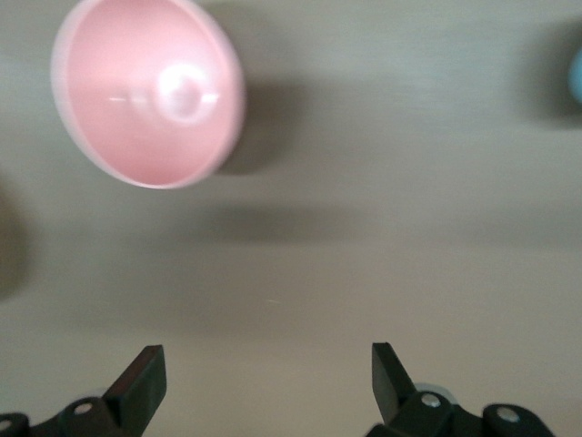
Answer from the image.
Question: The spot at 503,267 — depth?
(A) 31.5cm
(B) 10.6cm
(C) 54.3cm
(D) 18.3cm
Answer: A

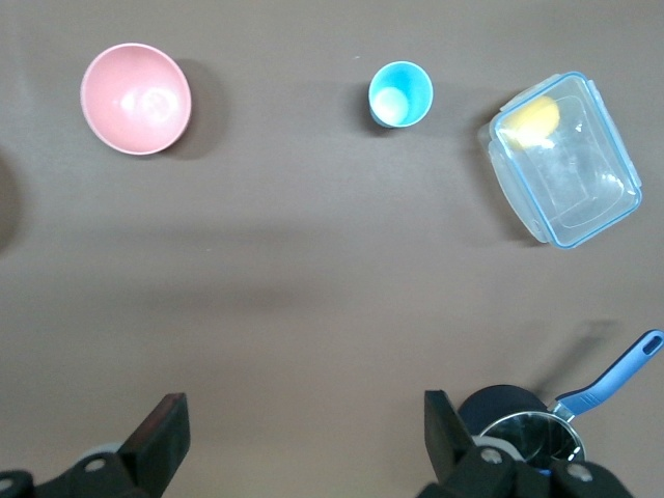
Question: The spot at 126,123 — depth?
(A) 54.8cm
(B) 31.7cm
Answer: A

